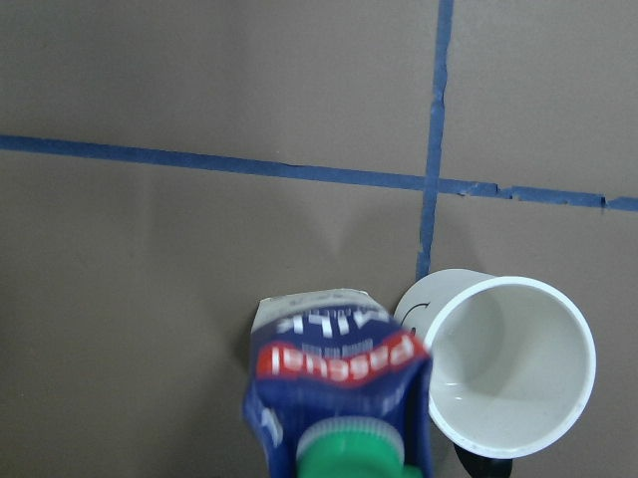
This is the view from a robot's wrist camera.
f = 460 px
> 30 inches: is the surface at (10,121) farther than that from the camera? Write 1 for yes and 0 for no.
0
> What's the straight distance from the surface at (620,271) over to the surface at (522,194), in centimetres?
Approximately 9.3 centimetres
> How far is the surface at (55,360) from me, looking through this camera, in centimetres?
Approximately 30.9 centimetres
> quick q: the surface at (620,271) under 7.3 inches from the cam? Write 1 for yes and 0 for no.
0
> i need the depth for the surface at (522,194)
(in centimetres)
Approximately 32.9 centimetres
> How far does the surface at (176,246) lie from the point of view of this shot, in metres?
Approximately 0.312 metres
